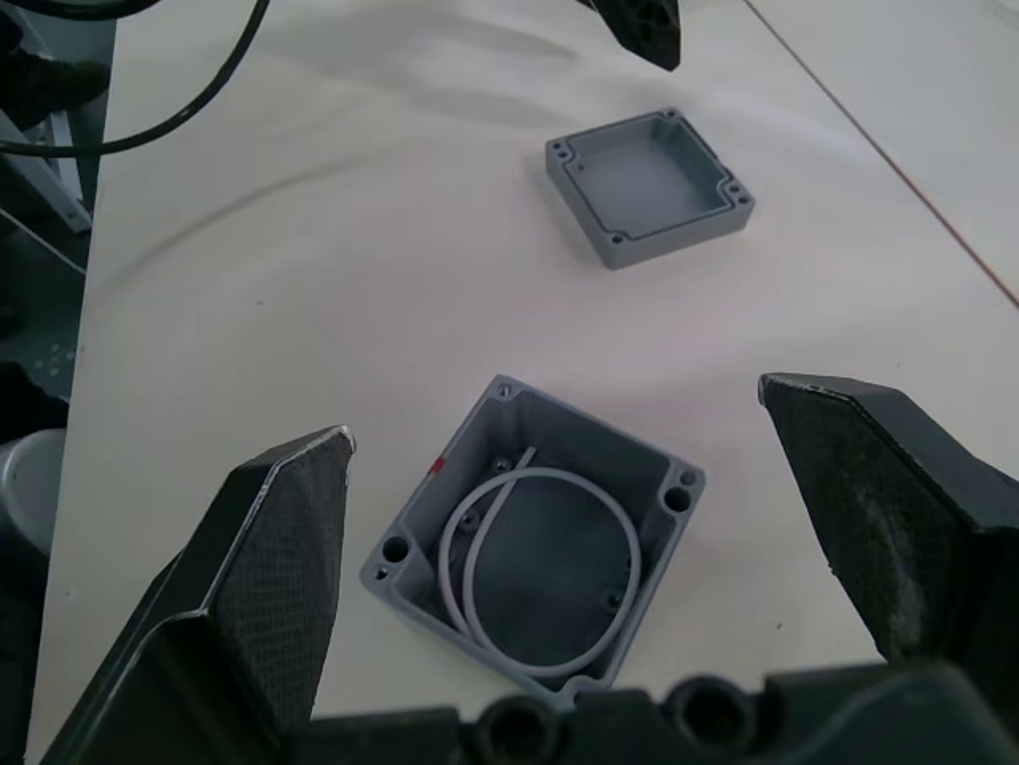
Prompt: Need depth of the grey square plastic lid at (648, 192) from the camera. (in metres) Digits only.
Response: 0.30

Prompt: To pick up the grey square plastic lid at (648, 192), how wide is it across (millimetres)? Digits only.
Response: 78

